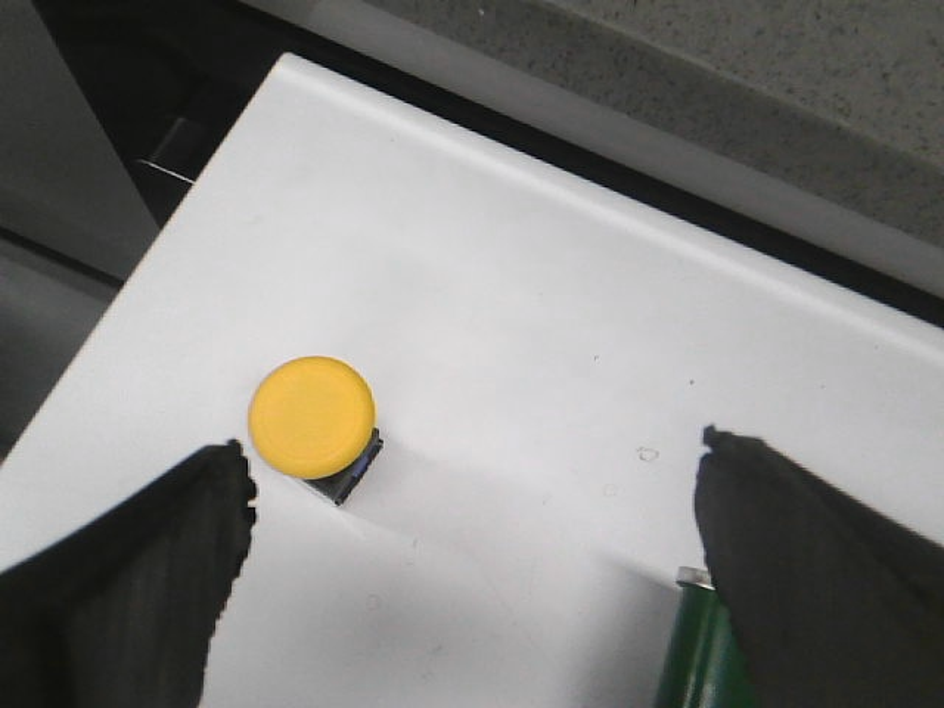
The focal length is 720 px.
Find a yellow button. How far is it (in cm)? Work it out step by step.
Pixel: (313, 416)
Opposite edges: (267, 462), (355, 373)
Apparent size = √((355 - 267)² + (462 - 373)²) = 125 px
True size ≈ 3.7 cm
Depth = focal length × true size / apparent size = 720 × 3.7 / 125 = 21.3 cm
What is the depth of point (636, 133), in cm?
32.3
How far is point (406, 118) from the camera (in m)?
0.356
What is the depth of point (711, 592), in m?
0.226
